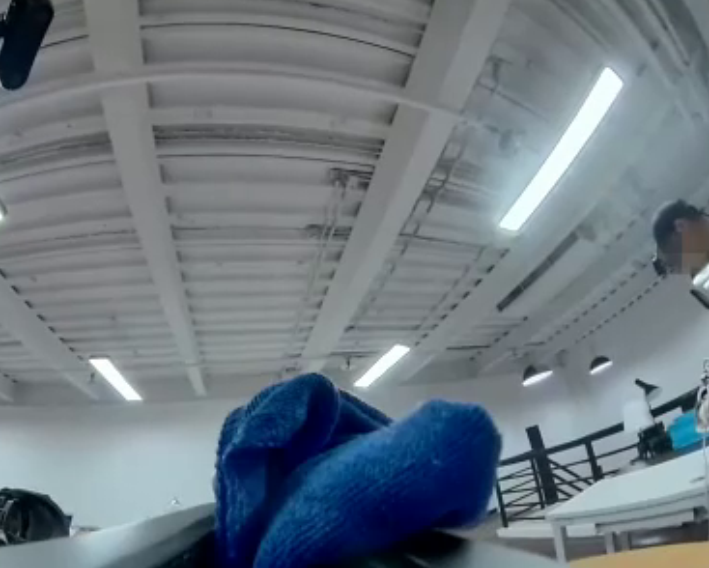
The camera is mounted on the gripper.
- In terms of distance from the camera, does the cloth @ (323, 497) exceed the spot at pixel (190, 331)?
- No
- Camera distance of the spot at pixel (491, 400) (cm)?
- 442 centimeters
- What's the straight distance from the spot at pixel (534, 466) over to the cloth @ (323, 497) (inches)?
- 157 inches
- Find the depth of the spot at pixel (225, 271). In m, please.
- 2.33 meters
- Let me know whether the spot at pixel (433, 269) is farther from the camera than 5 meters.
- No
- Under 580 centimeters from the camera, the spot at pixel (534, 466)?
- Yes
